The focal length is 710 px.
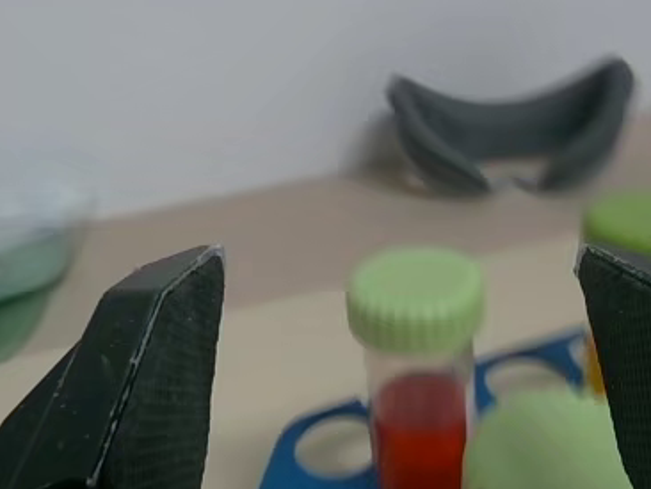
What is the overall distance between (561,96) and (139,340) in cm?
55.0

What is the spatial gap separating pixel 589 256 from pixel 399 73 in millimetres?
496

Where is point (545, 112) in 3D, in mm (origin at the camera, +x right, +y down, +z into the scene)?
(180, -108, 569)

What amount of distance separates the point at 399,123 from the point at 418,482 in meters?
0.350

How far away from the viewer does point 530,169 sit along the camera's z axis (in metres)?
0.553

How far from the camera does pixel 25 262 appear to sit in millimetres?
453

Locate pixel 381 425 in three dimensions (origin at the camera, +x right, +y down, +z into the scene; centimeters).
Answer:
(1.5, 4.9, 19.2)

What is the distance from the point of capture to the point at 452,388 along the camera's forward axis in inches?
7.19

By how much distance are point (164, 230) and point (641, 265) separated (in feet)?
1.533

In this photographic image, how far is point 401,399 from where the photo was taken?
0.184m

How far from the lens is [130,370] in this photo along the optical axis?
6.7 centimetres

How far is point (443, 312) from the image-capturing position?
0.558 ft

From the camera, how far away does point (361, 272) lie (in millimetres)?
182

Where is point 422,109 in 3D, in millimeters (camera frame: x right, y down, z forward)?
(77, -107, 551)

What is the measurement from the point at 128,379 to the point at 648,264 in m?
0.064

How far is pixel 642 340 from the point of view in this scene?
0.081m

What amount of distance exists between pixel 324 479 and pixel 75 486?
0.559 ft

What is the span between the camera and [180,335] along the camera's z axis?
0.267 feet
